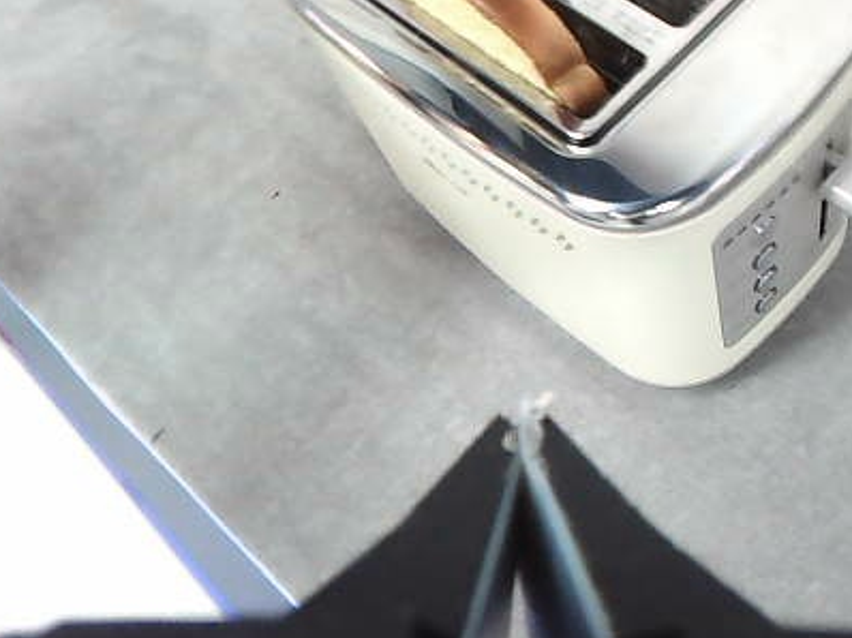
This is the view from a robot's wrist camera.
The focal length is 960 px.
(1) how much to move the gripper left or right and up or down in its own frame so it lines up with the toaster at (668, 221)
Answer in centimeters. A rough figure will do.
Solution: Shift 5 cm to the right and 4 cm down.
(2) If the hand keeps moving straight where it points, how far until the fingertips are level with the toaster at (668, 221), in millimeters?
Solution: Approximately 203 mm.
